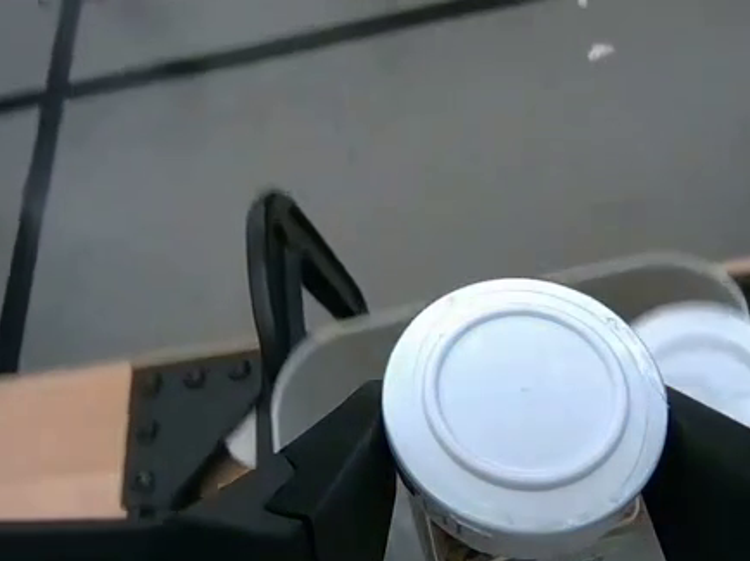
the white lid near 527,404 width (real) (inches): 1.7
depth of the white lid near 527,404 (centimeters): 8.7
